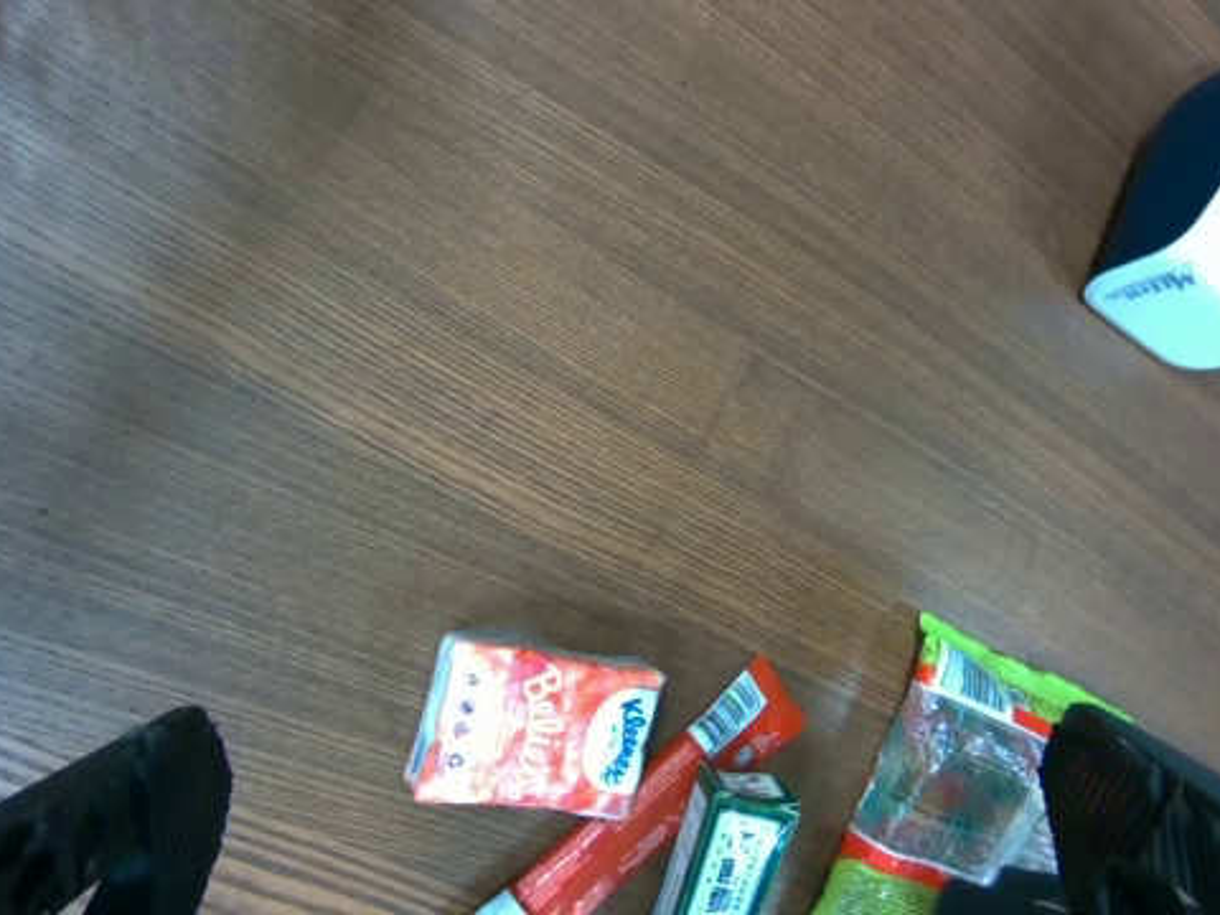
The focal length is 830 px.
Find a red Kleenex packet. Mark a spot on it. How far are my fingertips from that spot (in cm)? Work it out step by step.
Where the fingertips would meet: at (630, 751), depth ~ 9.5 cm
Red Kleenex packet: at (540, 712), depth ~ 26.0 cm
Forward = object depth - fingertip depth = 26.0 - 9.5 = 16.5 cm
Right of the fingertips ~ -3.0 cm
Down from the fingertips ~ 4.6 cm
Total distance = sqrt(forward**2 + right**2 + down**2) = sqrt(16.5**2 + (-3.0)**2 + 4.6**2) = 17.4 cm
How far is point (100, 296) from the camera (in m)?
0.245
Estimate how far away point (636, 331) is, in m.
0.306
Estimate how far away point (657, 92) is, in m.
0.308
